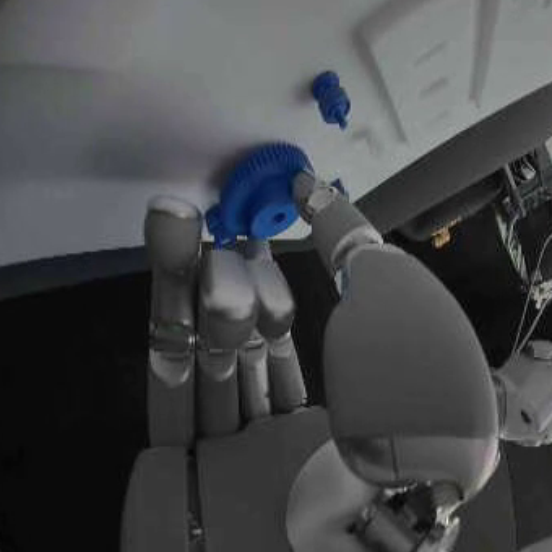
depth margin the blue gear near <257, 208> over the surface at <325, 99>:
4 cm.
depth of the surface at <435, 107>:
10 cm.
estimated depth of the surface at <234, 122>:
9 cm.
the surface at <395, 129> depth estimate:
13 cm.
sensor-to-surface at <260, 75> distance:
7 cm.
